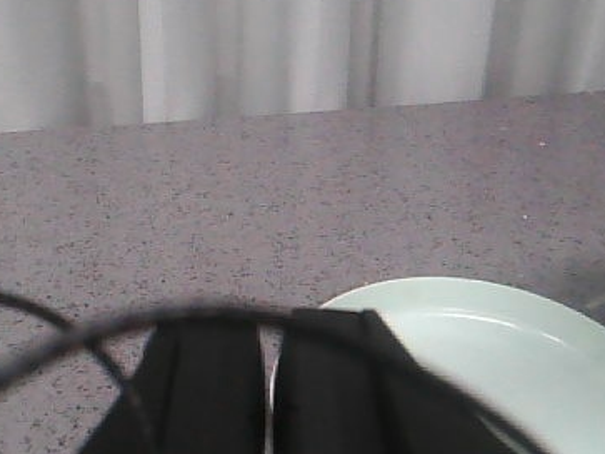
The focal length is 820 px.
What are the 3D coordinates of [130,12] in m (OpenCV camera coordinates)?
(-0.140, -0.175, 0.655)

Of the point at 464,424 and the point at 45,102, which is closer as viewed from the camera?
the point at 464,424

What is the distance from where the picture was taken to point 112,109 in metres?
0.70

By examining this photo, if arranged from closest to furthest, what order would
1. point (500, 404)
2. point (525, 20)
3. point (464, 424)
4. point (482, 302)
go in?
point (464, 424), point (500, 404), point (482, 302), point (525, 20)

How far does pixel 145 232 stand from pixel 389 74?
304mm

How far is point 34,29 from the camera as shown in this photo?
63.6 centimetres

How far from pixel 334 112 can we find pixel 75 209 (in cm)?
25.1

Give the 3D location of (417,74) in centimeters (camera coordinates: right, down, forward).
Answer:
(10.2, -13.6, 72.5)

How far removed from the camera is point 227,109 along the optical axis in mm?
713

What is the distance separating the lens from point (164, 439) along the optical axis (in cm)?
8.3

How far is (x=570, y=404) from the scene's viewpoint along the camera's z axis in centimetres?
40.2

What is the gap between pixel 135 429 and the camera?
3.20 inches

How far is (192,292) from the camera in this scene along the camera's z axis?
0.48 m

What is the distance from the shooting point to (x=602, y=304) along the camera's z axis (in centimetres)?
47.6

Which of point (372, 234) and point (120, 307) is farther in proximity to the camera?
point (372, 234)

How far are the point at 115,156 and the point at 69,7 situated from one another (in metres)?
0.13

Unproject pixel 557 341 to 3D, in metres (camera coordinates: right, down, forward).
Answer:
(0.132, 0.059, 0.436)

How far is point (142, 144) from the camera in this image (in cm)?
64.6

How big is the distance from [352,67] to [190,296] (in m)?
0.32

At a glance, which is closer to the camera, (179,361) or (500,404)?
(179,361)

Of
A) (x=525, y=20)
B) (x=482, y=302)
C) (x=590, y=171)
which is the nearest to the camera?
(x=482, y=302)
